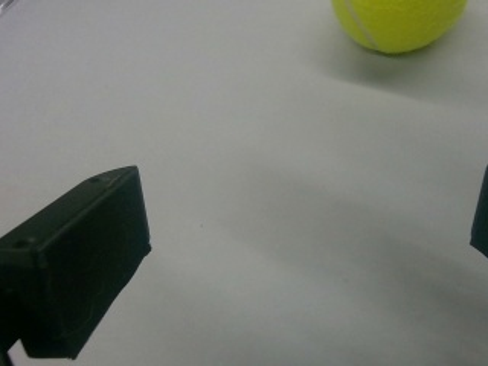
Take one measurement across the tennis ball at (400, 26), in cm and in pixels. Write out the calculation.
Actual span ≈ 4.9 cm
Endpoints: (342, 26), (450, 26)
Apparent span = 450 - 342 = 108 px
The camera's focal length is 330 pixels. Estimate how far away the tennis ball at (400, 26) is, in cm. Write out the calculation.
Depth = focal length × actual span / apparent span = 330 × 4.9 / 108 = 15.0 cm
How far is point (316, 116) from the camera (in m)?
0.172
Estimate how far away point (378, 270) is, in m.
0.131
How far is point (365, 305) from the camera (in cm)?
12.7
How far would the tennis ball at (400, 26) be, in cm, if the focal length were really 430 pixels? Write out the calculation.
Depth = focal length × actual span / apparent span = 430 × 4.9 / 108 = 19.5 cm
